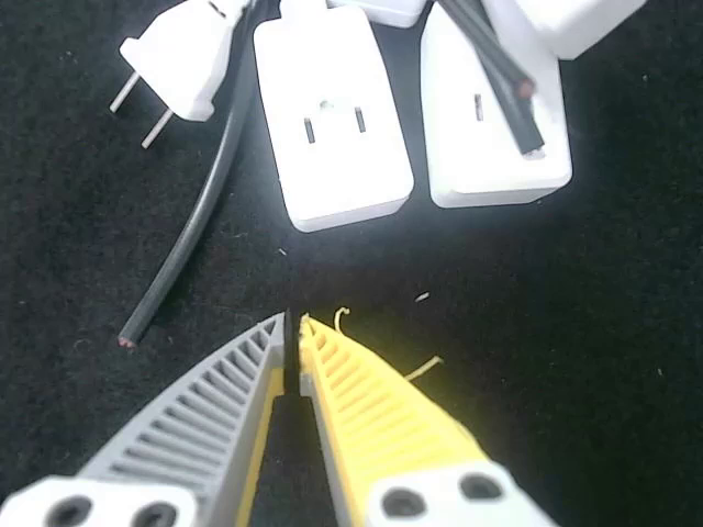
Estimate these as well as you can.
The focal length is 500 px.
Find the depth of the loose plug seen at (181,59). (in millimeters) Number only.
121
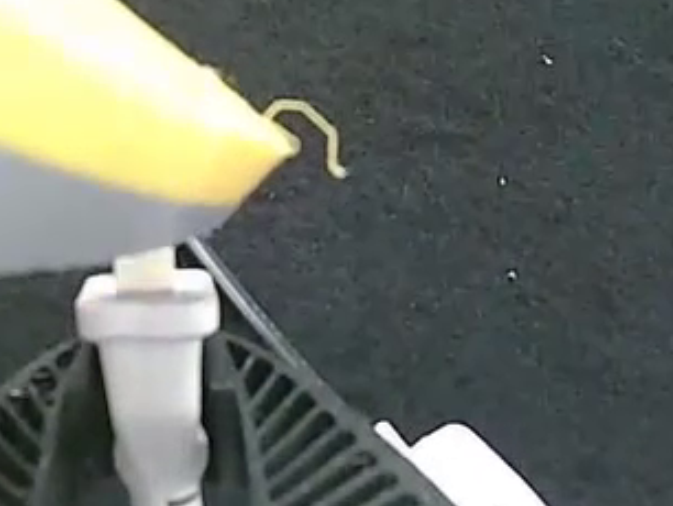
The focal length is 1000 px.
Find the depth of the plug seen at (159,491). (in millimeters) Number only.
121
